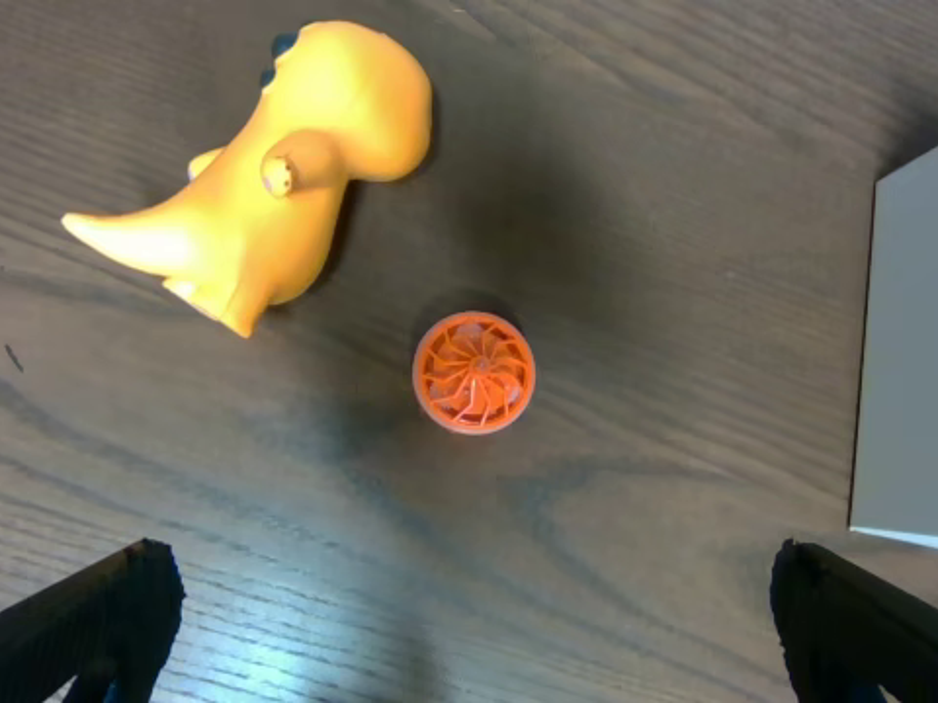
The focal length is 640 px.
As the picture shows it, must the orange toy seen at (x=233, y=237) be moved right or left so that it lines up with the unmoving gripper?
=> right
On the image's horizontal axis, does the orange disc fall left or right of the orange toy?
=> right
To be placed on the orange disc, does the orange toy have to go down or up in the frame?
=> down
